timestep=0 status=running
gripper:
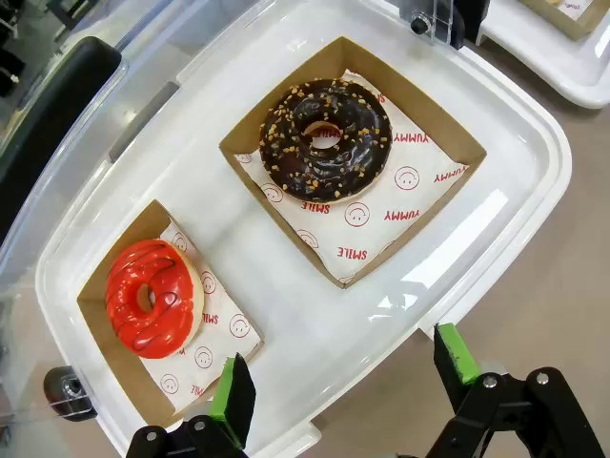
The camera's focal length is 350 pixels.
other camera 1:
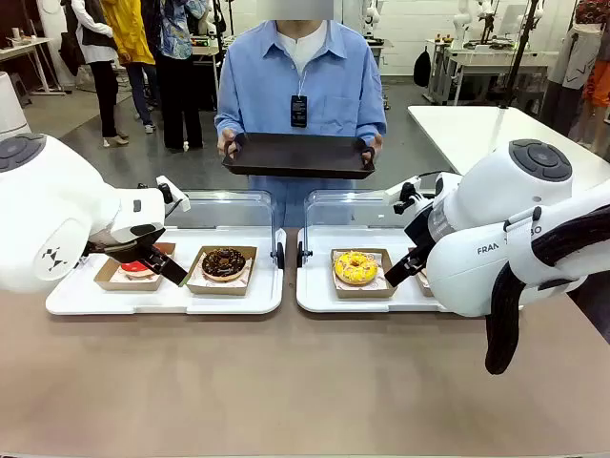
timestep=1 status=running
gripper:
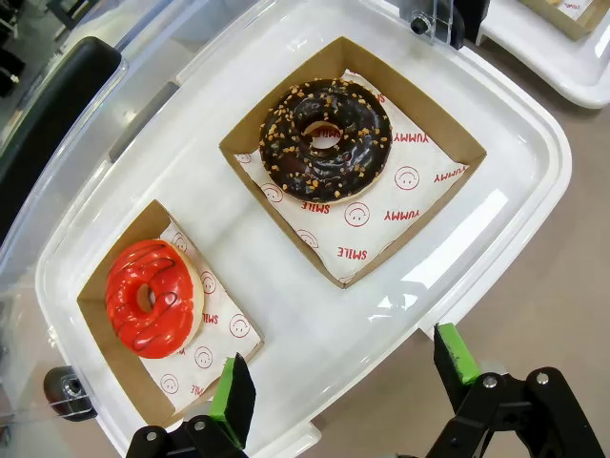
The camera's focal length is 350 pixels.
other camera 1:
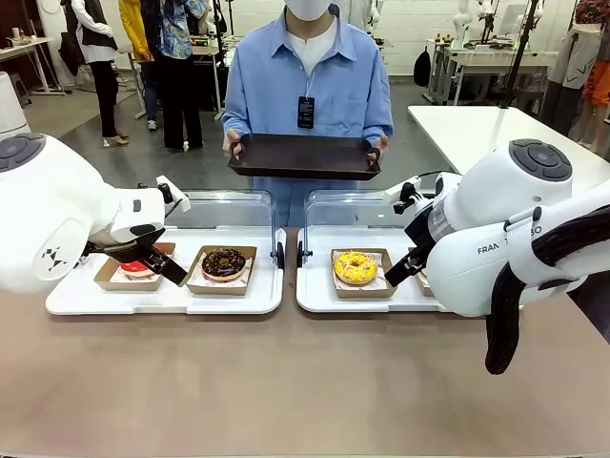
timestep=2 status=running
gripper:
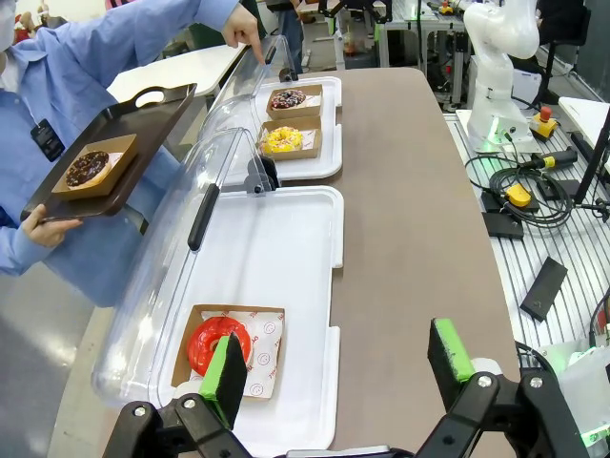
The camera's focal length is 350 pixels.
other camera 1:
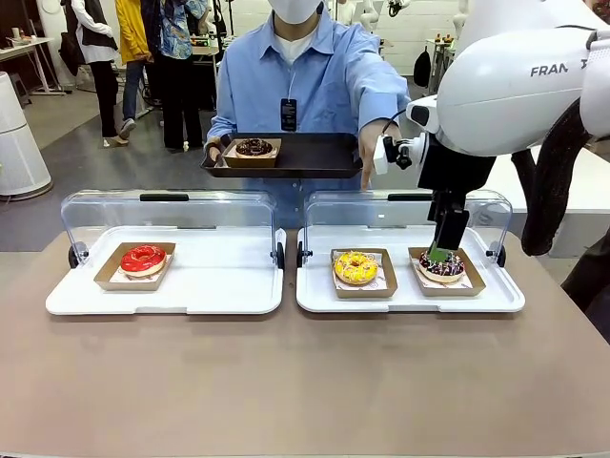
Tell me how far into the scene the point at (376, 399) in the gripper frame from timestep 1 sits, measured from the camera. 22.0 cm
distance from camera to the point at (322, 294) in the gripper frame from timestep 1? 23.0 cm
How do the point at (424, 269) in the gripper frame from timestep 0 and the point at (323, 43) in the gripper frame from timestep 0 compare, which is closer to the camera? The point at (424, 269) in the gripper frame from timestep 0
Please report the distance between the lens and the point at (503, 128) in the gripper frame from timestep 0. 23.0 cm
